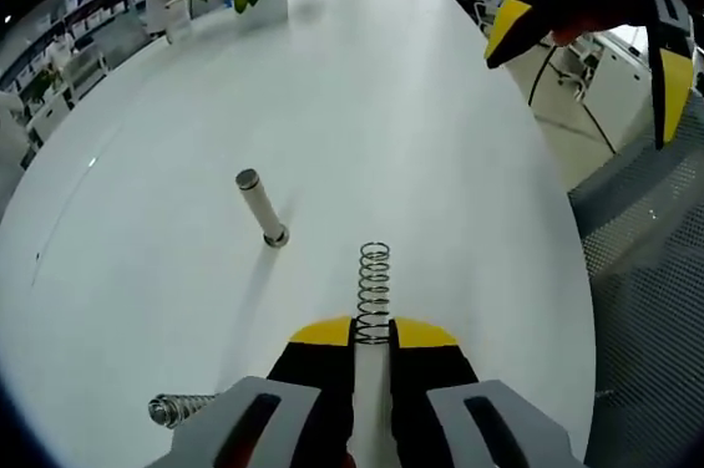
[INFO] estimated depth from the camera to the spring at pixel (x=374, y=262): 152 millimeters
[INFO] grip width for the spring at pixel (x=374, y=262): 17 millimeters
